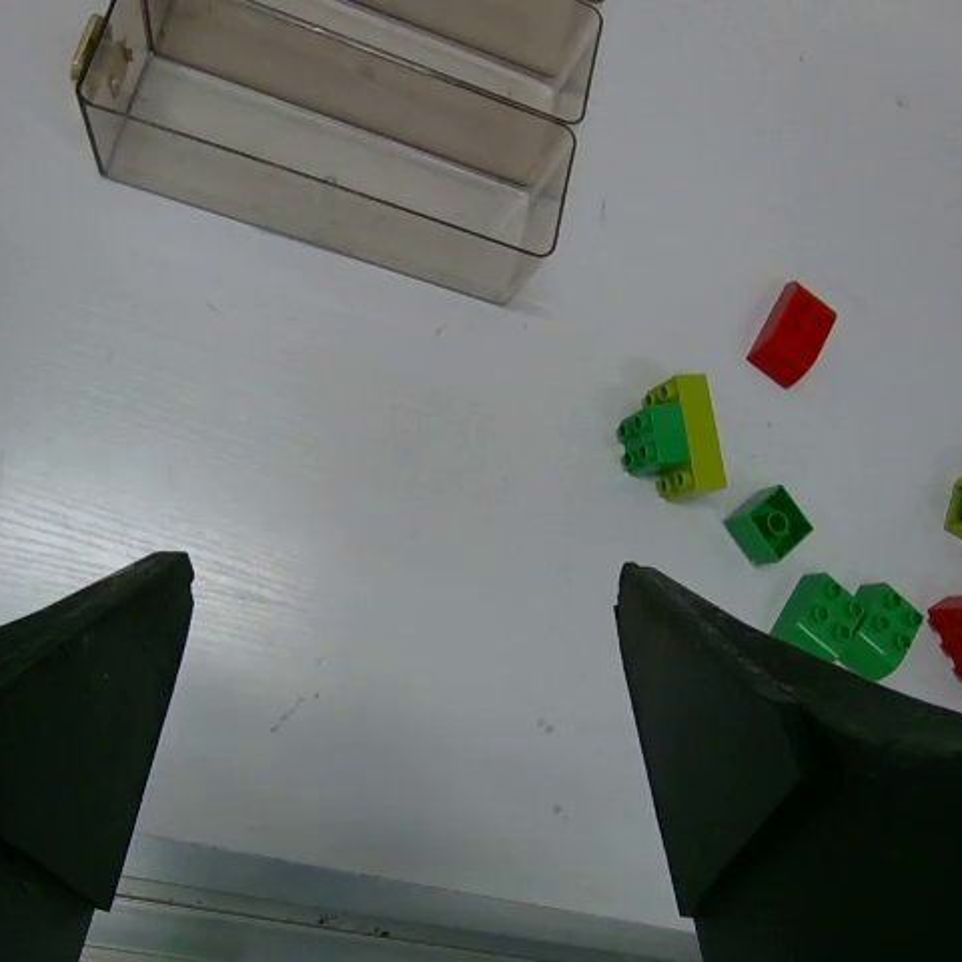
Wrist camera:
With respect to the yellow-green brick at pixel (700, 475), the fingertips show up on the left side of the frame.
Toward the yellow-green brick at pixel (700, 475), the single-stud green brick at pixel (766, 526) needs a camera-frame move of 0.042m to the left, 0.027m up and 0.018m back.
